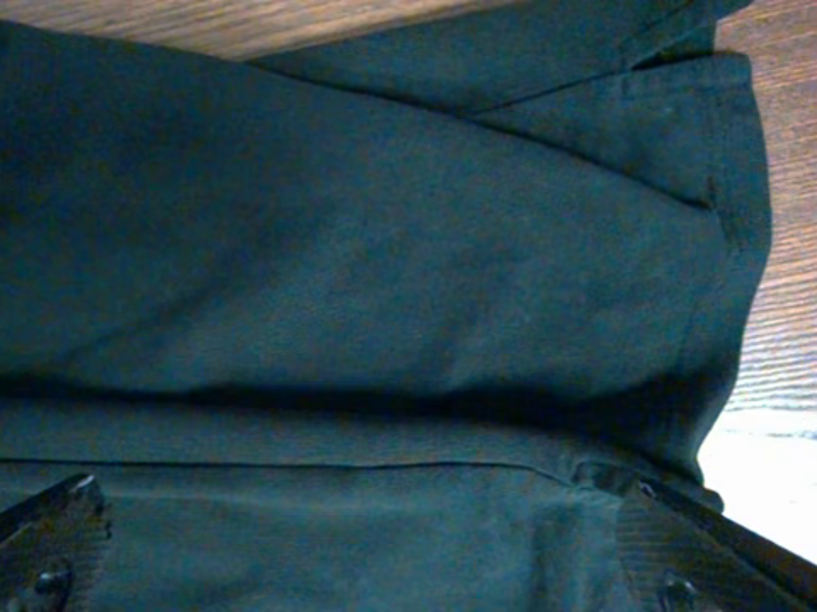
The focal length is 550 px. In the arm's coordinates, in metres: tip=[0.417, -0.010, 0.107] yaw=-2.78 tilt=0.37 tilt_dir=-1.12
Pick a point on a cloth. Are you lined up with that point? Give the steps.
Cloth: at (327, 286)
Going straight down, the gripper lands at: (373, 377)
Error right in the picture ~ -0.017 m
Error up in the picture ~ 0.034 m
Picture right, in the arm's axes = (cos(yaw), sin(yaw)) = (cos(-2.78), sin(-2.78)) = (-0.935, -0.354)
Picture up, in the arm's axes = (-sin(yaw), cos(yaw)) = (0.354, -0.935)
Move = error right * picture right + error up * picture up = -0.017 * (-0.935, -0.354) + 0.034 * (0.354, -0.935) = (0.028, -0.026) m
New position = tip + move = (0.417, -0.010) + (0.028, -0.026) = (0.445, -0.036) m
Distance to move = sqrt(0.028**2 + (-0.026)**2) = 0.038 m
Lined up (within 0.02 m)? 0.038 >= 0.02, so no
